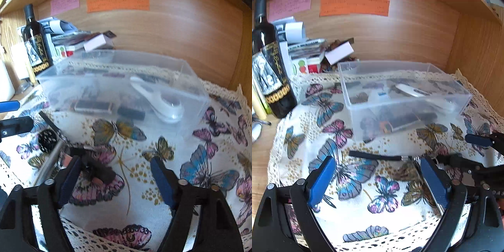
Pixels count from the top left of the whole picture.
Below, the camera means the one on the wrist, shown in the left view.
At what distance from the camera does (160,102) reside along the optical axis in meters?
0.14

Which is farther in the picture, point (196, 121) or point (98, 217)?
point (196, 121)

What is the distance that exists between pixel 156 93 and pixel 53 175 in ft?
0.51

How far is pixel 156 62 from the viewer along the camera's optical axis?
10.16 inches

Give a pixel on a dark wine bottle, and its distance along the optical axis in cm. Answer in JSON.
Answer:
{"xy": [36, 41], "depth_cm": 19.5}

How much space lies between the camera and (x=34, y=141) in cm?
15.1

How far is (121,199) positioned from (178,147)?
0.331ft

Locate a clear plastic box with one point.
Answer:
(64, 77)

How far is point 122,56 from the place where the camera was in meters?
0.26

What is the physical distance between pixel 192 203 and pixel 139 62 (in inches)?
12.19

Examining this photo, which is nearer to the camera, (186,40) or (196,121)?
(196,121)

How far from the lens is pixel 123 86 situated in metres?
0.13

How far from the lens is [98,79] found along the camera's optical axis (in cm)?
13.0

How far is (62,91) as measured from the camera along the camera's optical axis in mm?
159

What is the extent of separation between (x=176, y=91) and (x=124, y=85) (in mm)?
58

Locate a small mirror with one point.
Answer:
(51, 161)

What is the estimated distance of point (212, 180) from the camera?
0.12 metres

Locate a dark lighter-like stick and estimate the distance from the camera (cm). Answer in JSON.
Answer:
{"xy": [131, 113], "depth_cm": 16.6}

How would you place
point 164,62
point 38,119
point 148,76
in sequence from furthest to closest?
point 148,76 → point 164,62 → point 38,119

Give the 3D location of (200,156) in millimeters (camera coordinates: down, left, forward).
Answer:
(43, -108, 144)

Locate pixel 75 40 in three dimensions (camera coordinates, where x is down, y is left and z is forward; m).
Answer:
(-0.249, 0.140, 0.259)
